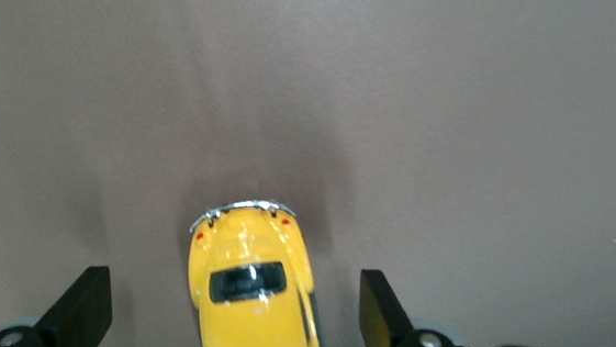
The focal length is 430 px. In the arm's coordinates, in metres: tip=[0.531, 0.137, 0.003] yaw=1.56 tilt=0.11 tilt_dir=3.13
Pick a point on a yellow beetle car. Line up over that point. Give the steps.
Yellow beetle car: pixel (250, 277)
Where the gripper would land: (239, 279)
Error right in the picture ≈ 0.005 m
Error up in the picture ≈ 0.007 m
Picture right, in the arm's axes = (cos(yaw), sin(yaw)) = (cos(1.56), sin(1.56)) = (0.011, 1.000)
Picture up, in the arm's axes = (-sin(yaw), cos(yaw)) = (-1.000, 0.011)
Move = error right × picture right + error up × picture up = 0.005 × (0.011, 1.000) + 0.007 × (-1.000, 0.011) = (-0.007, 0.005) m
New position = tip + move = (0.531, 0.137) + (-0.007, 0.005) = (0.524, 0.142) m
Distance to move = √((-0.007)² + 0.005²) = 0.009 m
Lined up to begin with (within 0.02 m)? 0.009 < 0.02, so yes
